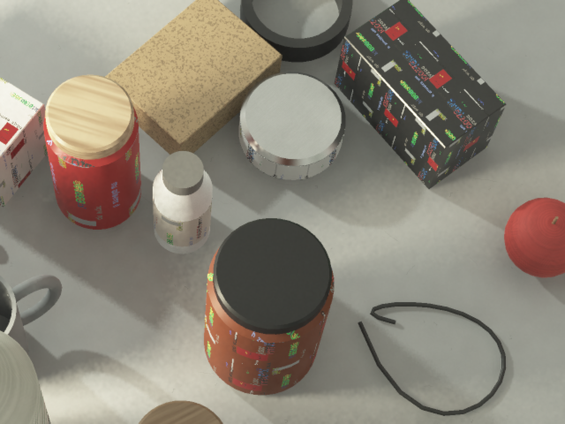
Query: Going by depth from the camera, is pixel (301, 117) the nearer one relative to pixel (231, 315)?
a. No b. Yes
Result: a
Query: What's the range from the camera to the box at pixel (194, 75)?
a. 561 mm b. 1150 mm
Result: b
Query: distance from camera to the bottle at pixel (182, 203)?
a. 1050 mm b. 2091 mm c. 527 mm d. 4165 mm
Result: a
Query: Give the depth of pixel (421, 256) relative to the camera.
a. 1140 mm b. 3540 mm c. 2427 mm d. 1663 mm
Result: a
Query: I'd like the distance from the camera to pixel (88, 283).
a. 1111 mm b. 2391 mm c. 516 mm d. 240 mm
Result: a
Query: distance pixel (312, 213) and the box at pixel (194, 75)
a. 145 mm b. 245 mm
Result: a
